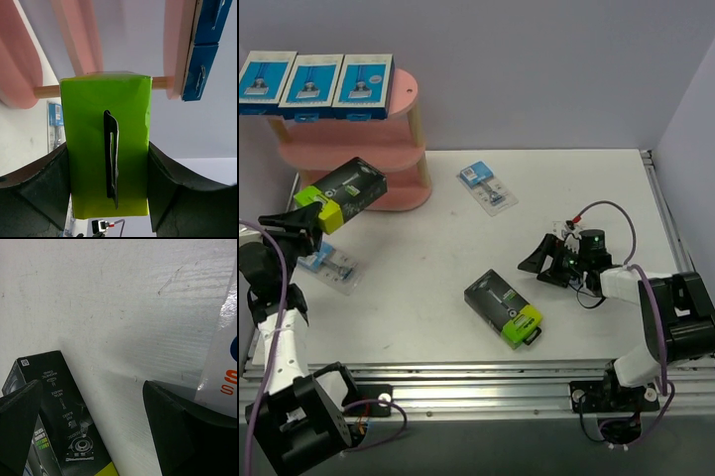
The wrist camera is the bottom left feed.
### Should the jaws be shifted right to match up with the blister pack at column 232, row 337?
yep

